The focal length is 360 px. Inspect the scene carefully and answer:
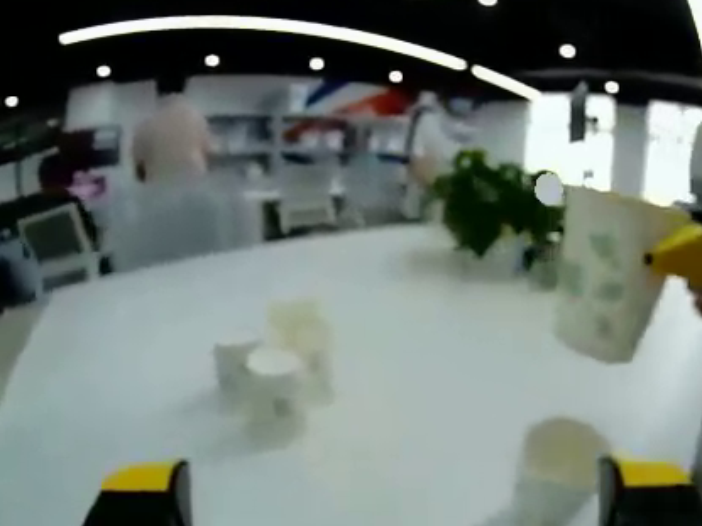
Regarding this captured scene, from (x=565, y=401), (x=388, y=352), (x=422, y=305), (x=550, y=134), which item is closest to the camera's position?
(x=565, y=401)

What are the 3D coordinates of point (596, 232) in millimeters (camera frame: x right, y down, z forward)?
(108, -17, 134)

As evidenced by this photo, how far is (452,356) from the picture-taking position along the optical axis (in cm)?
48.5

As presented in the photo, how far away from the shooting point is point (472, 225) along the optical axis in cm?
78.4

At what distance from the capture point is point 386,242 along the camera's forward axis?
1.172m

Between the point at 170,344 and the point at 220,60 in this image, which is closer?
the point at 170,344

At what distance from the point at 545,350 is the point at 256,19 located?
150.68 inches

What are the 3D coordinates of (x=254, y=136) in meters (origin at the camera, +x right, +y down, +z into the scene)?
(-1.443, -1.900, 5.008)

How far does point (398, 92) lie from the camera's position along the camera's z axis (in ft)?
20.130

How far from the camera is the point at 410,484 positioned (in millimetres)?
269

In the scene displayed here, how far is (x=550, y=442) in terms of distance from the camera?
0.197m

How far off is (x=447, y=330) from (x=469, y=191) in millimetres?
355

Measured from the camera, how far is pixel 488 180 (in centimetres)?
74.8

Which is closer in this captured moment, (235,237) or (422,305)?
(422,305)

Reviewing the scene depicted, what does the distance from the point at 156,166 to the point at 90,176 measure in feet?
2.921

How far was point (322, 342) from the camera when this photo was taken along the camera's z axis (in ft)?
1.220

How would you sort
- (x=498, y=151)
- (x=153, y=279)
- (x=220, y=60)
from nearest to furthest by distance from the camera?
(x=153, y=279), (x=220, y=60), (x=498, y=151)

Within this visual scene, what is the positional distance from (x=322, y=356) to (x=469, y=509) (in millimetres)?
209

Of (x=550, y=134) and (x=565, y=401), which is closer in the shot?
(x=565, y=401)

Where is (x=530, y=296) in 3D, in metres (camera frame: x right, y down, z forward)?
(0.383, 0.065, 0.704)

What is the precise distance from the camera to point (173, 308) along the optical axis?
0.666 m

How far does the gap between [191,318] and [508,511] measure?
590mm

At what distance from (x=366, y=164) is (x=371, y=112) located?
1.503 m
